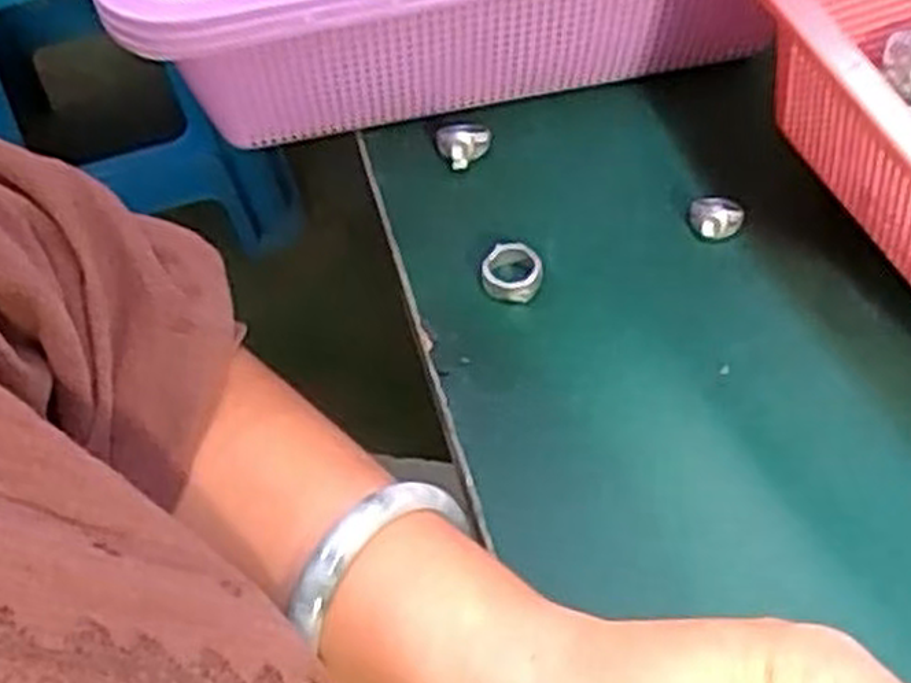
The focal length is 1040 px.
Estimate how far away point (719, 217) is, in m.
0.399
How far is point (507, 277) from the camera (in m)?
0.387
